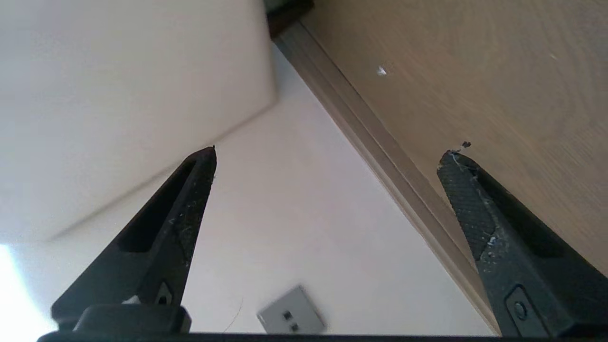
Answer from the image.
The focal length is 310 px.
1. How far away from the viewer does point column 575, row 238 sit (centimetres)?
37.5 centimetres, roughly.
